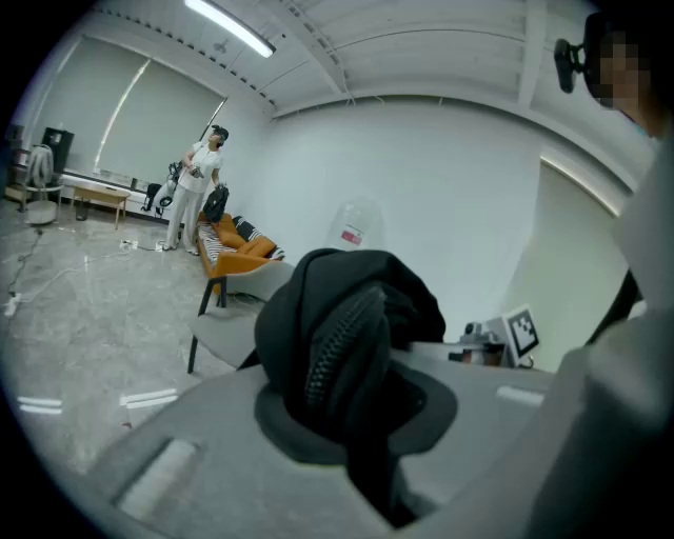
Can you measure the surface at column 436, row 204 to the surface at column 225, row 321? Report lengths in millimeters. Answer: Roughly 1500 millimeters.
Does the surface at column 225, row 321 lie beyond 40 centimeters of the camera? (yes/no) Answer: Yes
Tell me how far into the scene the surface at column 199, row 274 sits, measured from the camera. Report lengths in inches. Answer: I'd estimate 58.4 inches.
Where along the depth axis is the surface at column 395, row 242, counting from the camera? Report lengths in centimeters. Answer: Its depth is about 113.1 centimeters.
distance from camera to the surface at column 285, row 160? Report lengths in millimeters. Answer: Close to 1950 millimeters.
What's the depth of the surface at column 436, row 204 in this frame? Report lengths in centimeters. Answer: It's about 100.3 centimeters away.
